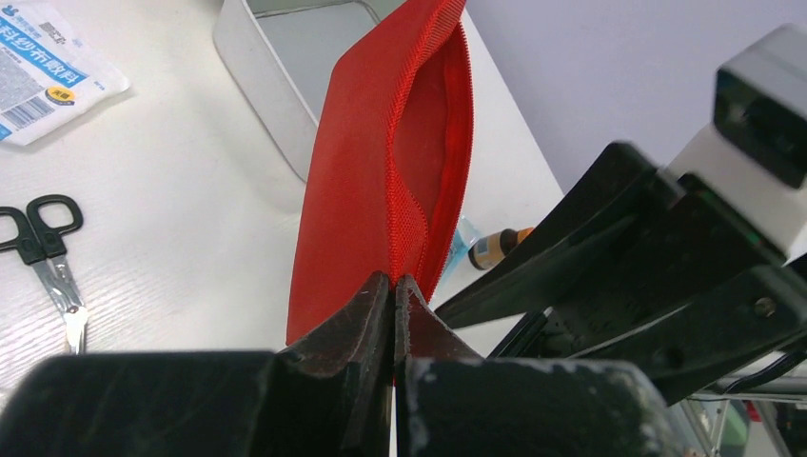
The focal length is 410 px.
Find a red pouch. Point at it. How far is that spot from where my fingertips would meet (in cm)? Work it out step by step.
Where the fingertips would meet: pixel (395, 278), depth: about 14.9 cm
Red pouch: pixel (387, 175), depth: about 14.5 cm
Ahead = object depth - fingertip depth = 14.5 - 14.9 = -0.4 cm
Right of the fingertips: about -0.3 cm
Down from the fingertips: about -3.7 cm
Distance = sqrt(ahead^2 + right^2 + down^2) = sqrt((-0.4)^2 + (-0.3)^2 + (-3.7)^2) = 3.7 cm
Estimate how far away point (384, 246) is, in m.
0.143
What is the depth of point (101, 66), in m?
0.351
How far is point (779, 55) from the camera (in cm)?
13.1
